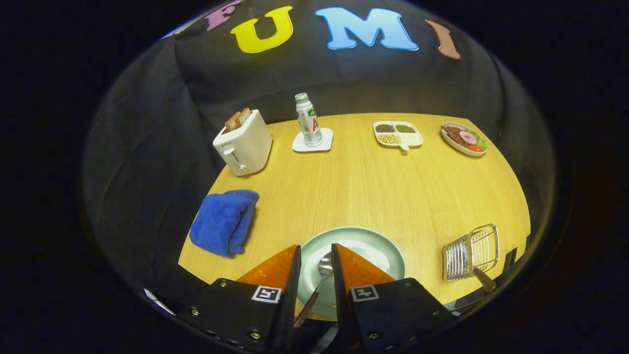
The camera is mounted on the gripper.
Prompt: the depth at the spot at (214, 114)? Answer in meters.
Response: 0.602 m.

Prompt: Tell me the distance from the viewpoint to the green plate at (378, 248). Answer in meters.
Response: 0.244 m.

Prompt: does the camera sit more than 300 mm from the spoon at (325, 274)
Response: Nope.

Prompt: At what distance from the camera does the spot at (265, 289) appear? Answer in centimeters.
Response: 6.2 cm.

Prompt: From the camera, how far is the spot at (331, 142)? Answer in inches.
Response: 18.7 in.

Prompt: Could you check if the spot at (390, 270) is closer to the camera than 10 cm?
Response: Nope.

